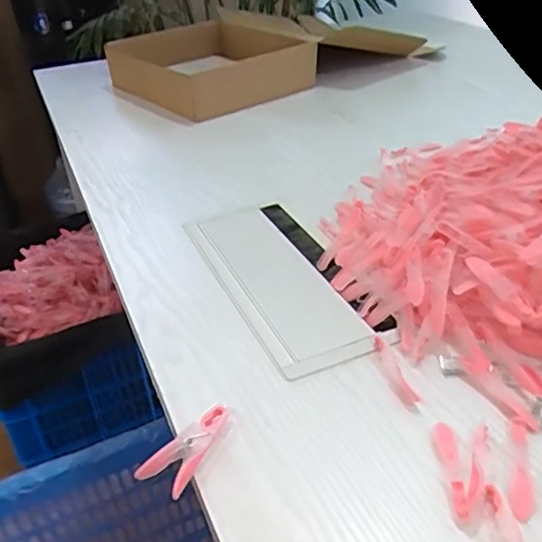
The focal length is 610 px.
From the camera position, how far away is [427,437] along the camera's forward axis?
1.402 ft

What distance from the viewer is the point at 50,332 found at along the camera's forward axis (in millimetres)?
1139

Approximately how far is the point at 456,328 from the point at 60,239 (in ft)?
3.354

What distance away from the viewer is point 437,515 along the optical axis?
1.239 feet

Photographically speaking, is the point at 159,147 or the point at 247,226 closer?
the point at 247,226

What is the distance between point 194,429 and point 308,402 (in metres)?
0.089

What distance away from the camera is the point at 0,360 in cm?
104.4

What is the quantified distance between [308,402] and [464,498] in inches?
5.17

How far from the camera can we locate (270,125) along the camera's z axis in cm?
90.8

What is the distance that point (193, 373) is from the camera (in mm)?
499

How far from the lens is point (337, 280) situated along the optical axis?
0.583m

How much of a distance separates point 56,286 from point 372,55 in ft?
2.485

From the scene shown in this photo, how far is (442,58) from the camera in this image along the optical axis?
3.753 ft

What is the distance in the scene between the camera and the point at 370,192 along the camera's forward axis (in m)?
0.725

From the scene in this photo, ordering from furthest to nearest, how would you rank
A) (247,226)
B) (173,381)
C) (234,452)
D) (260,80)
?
(260,80) > (247,226) > (173,381) > (234,452)

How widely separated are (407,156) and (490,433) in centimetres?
45.0

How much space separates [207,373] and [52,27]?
127.1 centimetres

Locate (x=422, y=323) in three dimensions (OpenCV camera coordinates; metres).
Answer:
(0.125, 0.043, 0.505)

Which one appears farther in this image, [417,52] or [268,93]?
[417,52]

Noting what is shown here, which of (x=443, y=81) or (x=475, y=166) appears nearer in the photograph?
(x=475, y=166)

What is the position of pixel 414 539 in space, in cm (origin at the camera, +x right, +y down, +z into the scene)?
(8.6, 16.1, 36.8)

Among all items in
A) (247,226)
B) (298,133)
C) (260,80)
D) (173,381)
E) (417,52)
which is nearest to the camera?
(173,381)

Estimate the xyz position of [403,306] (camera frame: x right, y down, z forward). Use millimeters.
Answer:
(114, 30, 526)
